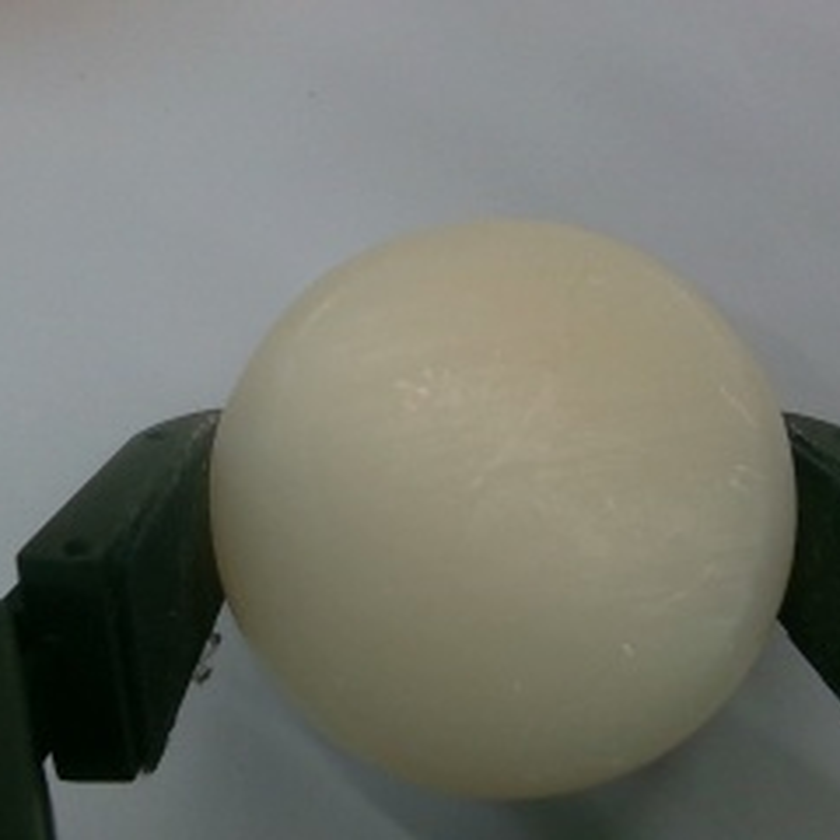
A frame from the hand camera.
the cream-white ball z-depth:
3 inches
